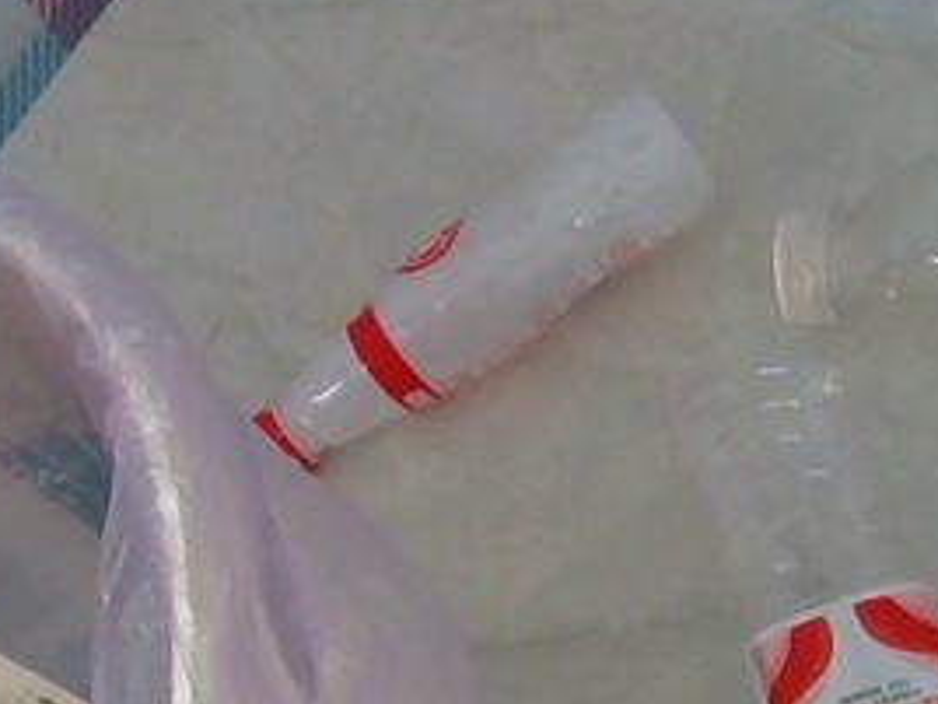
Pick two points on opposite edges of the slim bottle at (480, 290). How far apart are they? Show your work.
Actual size ≈ 5.3 cm
Edges: (438, 234), (523, 346)
Size in the image = √((523 − 438)² + (346 − 234)²) = 141 px
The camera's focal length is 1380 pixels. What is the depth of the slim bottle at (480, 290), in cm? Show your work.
Depth = focal length × actual size / size in the image = 1380 × 5.3 / 141 = 51.9 cm
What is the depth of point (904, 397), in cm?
47.5
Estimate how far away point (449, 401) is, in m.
0.558
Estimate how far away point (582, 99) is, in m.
0.601
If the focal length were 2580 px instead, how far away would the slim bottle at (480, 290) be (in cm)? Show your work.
Depth = focal length × actual size / size in the image = 2580 × 5.3 / 141 = 97.0 cm
